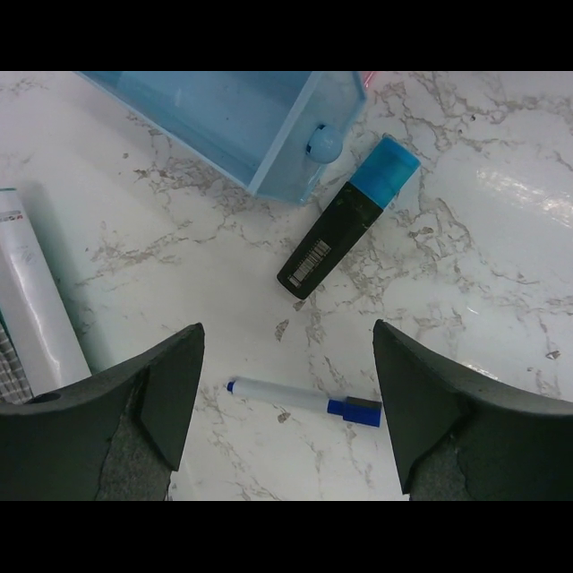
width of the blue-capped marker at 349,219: 0.027 m
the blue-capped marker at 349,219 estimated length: 0.104 m
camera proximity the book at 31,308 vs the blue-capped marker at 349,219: the blue-capped marker
